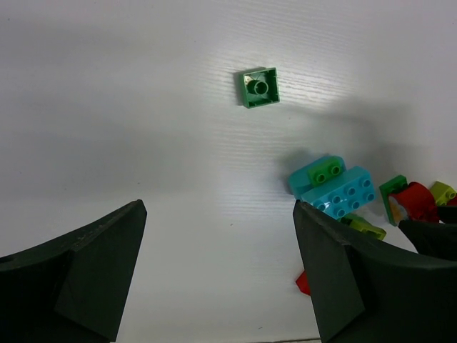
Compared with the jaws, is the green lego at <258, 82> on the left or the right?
Right.

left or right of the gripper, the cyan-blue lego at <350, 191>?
Should be right.

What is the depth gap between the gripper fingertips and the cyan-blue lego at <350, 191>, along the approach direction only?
Roughly 7.0 centimetres ahead of the tips.

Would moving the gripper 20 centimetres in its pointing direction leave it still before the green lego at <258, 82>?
Nope.

